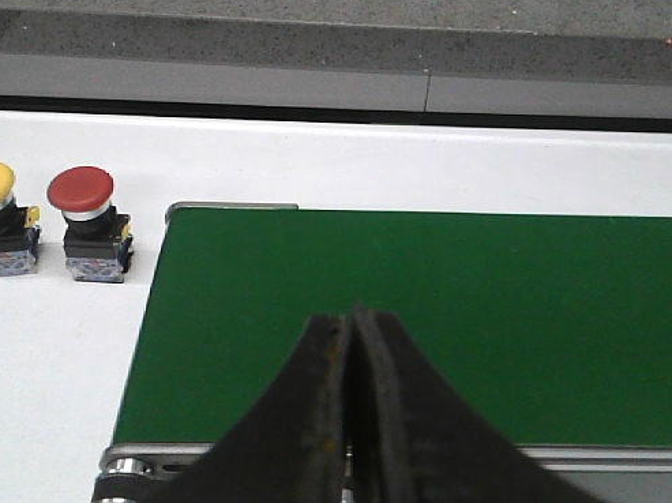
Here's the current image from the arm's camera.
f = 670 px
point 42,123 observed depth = 56.7cm
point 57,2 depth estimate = 51.5cm
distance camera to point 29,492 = 35.9cm
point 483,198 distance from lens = 51.9cm
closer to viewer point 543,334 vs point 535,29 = point 543,334
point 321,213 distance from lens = 40.5cm
